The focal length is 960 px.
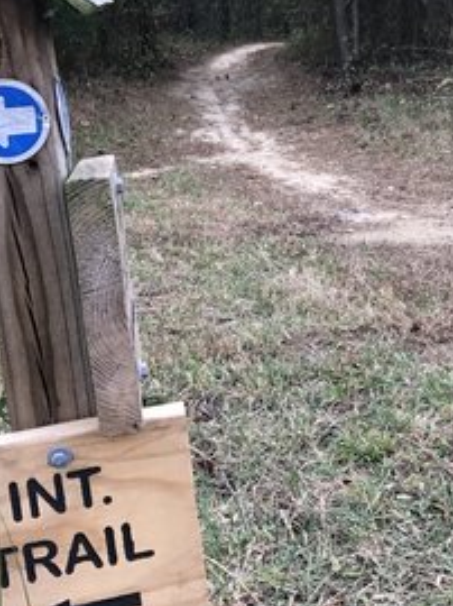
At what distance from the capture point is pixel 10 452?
4.99 ft

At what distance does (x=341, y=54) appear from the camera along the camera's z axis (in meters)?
13.2

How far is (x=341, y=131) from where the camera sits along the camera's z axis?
10.3 meters

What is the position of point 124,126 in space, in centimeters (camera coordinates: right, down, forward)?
(-124, -213, 1169)

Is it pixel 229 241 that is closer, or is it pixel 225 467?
pixel 225 467

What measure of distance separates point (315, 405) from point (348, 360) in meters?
0.38

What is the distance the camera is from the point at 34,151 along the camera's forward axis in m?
1.45

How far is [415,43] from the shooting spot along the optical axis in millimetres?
13937

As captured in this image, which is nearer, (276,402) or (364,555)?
(364,555)

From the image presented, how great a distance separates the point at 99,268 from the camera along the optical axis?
1.44 meters

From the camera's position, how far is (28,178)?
57.6 inches

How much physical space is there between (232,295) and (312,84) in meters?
10.4

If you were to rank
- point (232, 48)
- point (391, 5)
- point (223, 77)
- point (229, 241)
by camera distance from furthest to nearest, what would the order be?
point (232, 48) → point (223, 77) → point (391, 5) → point (229, 241)

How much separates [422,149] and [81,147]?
376 cm

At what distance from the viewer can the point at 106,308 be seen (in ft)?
4.75

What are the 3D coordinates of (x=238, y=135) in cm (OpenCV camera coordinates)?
(14, -194, 1109)

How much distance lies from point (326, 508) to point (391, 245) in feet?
9.74

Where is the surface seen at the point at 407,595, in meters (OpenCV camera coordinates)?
(0.40, 0.64, 2.21)

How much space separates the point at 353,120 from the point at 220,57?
37.9 ft

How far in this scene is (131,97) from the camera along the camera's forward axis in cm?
1403

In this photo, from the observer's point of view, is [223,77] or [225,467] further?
[223,77]

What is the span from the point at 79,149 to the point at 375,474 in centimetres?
810

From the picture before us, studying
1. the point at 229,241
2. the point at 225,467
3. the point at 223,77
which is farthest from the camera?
the point at 223,77
